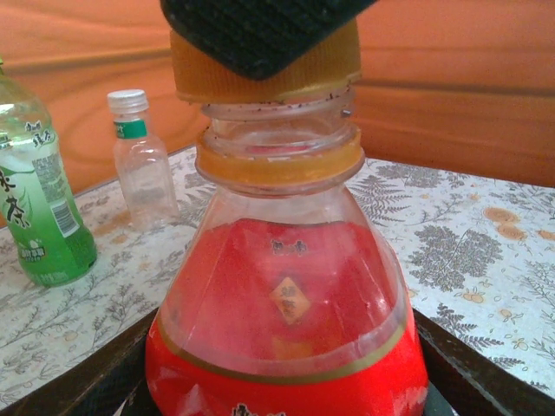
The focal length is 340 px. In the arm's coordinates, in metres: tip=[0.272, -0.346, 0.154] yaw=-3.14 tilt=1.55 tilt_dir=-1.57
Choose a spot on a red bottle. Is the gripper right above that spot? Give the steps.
Red bottle: at (286, 347)
Where the gripper would land: (284, 323)
Gap right in the picture: about 0.001 m
Gap up in the picture: about -0.027 m
Picture right, in the arm's axes = (cos(yaw), sin(yaw)) = (cos(-3.14), sin(-3.14)) = (-1.000, -0.002)
Picture up, in the arm's axes = (-sin(yaw), cos(yaw)) = (0.002, -1.000)
Move = gap right * picture right + gap up * picture up = 0.001 * (-1.000, -0.002) + (-0.027) * (0.002, -1.000) = (-0.001, 0.027) m
Target = tip + move = (0.272, -0.346) + (-0.001, 0.027) = (0.271, -0.319) m
Distance to move = sqrt((-0.001)^2 + 0.027^2) = 0.027 m
Lined up (within 0.02 m)? 0.027 >= 0.02, so no
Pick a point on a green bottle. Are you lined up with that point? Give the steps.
Green bottle: at (39, 217)
Where the gripper would land: (284, 323)
Gap right in the picture: about -0.221 m
Gap up in the picture: about 0.190 m
Picture right, in the arm's axes = (cos(yaw), sin(yaw)) = (cos(-3.14), sin(-3.14)) = (-1.000, -0.002)
Picture up, in the arm's axes = (-sin(yaw), cos(yaw)) = (0.002, -1.000)
Move = gap right * picture right + gap up * picture up = -0.221 * (-1.000, -0.002) + 0.190 * (0.002, -1.000) = (0.221, -0.190) m
Target = tip + move = (0.272, -0.346) + (0.221, -0.190) = (0.493, -0.536) m
Distance to move = sqrt(0.221^2 + (-0.190)^2) = 0.291 m
Lined up (within 0.02 m)? 0.291 >= 0.02, so no
